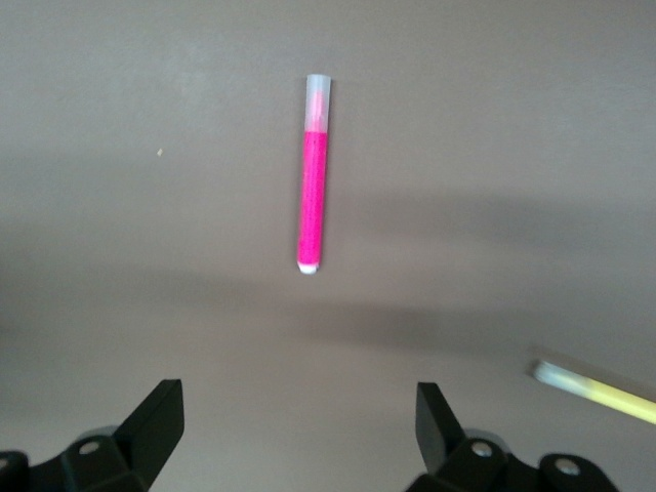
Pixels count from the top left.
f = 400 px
Relative to the camera, the point at (566,115) sits at a depth of 0.26 m.
Relative to the camera, the point at (300,319) sits at a depth of 0.31 m.
Relative to the camera, the point at (385,180) sits at a depth of 0.28 m.
Relative to the camera, the point at (136,105) sits at a depth of 0.28 m.
Relative to the camera, the point at (119,378) sits at a depth of 0.33 m.
